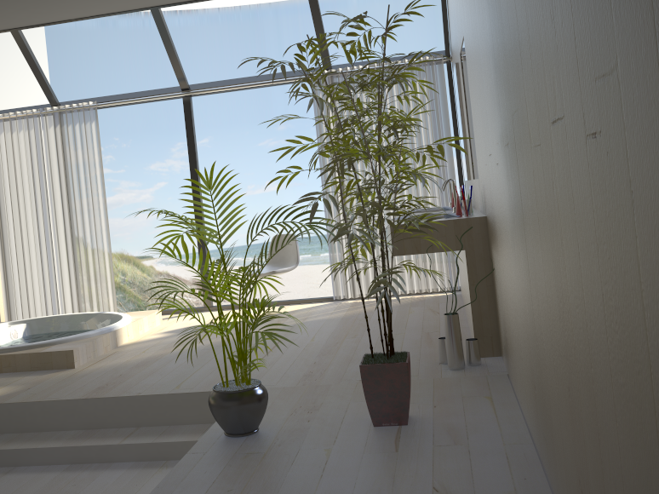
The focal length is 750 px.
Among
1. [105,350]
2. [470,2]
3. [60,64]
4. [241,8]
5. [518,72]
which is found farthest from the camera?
[241,8]

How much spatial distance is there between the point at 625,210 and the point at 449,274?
18.6 feet

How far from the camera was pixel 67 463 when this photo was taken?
3.93 metres

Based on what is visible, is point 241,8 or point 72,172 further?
point 241,8

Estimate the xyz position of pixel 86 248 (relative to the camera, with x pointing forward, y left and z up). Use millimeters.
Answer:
(7142, 2327, -13)

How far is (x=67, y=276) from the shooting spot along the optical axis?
286 inches

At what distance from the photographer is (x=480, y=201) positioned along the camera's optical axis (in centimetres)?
460

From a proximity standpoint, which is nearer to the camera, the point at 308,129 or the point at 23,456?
the point at 23,456

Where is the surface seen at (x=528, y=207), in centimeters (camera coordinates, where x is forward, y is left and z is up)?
(222, -58, 12)

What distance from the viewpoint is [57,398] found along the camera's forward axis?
4256mm

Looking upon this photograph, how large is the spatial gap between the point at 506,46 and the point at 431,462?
4.80 feet

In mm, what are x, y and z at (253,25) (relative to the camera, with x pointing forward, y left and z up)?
(17026, 1756, 5098)

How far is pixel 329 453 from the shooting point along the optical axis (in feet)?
9.67

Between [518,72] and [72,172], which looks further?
[72,172]

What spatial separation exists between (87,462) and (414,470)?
1.99 metres

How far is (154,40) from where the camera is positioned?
1666 cm

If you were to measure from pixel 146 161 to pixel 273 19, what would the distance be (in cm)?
439

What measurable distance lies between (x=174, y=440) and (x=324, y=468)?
4.32 feet

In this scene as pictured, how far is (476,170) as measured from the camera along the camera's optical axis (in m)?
4.77

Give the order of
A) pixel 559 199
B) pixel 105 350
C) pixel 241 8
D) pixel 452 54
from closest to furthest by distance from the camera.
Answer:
pixel 559 199, pixel 105 350, pixel 452 54, pixel 241 8

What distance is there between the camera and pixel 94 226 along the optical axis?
7.11 m

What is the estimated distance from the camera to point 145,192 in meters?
16.7

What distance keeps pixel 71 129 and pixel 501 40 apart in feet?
18.5
